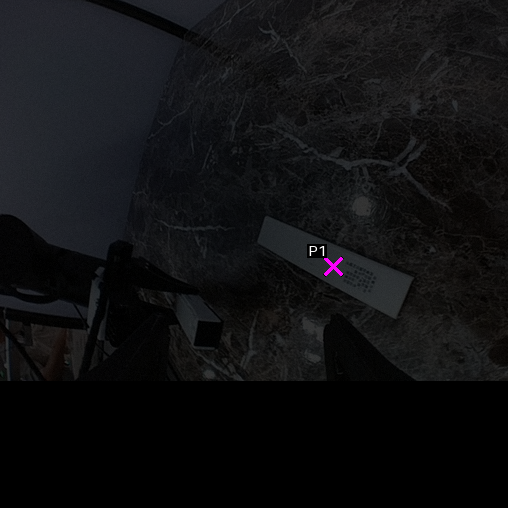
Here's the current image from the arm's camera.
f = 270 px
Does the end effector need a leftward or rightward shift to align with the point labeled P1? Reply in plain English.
With respect to the fingers, the point labeled P1 is located on the right.
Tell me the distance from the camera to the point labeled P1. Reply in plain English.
From the viewpoint of this photo, the point labeled P1 is 18.7 cm away.
